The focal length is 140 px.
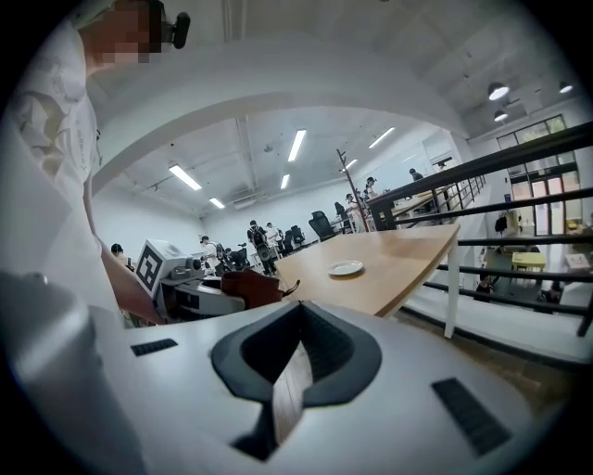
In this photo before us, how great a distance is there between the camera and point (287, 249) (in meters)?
5.12

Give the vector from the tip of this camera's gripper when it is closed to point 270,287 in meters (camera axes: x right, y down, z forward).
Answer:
(-0.036, 0.022, 0.085)

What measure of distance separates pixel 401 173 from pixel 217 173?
633.6cm

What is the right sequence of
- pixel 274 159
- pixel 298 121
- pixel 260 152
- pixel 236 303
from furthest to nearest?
1. pixel 274 159
2. pixel 260 152
3. pixel 298 121
4. pixel 236 303

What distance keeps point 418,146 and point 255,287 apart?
592.4cm

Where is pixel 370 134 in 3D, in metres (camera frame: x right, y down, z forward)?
(2.573, -3.692, 4.153)

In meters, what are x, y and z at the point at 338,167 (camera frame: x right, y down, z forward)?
(1.748, -3.037, 5.834)

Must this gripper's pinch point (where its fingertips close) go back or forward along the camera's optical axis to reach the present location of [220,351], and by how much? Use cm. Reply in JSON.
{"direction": "back", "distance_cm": 6.8}

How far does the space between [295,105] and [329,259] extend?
4.739 feet

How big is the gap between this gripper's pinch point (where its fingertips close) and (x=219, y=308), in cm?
11.6

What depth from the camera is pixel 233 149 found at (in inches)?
118.85

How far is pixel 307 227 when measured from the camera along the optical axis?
19.314 ft

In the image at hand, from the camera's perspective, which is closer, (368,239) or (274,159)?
(368,239)

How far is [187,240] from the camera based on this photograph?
410.2cm

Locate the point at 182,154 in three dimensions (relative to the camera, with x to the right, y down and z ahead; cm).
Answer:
(-257.4, -176.9, 228.9)

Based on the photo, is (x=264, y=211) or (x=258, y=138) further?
(x=264, y=211)

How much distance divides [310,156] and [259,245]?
380.7cm

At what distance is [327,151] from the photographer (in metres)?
4.85

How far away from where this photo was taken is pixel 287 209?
19.214ft

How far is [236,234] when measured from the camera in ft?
17.61

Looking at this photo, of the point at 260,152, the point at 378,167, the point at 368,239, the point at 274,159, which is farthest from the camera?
the point at 378,167

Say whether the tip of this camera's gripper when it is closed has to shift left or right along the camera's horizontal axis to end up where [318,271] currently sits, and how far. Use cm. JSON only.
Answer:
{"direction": "right", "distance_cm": 10.0}

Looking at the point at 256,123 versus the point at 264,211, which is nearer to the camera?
the point at 256,123

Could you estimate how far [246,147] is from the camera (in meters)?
3.14

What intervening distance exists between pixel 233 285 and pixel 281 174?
593.6 cm

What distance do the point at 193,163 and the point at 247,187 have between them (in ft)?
9.03

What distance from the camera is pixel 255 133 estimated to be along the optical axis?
9.321 ft
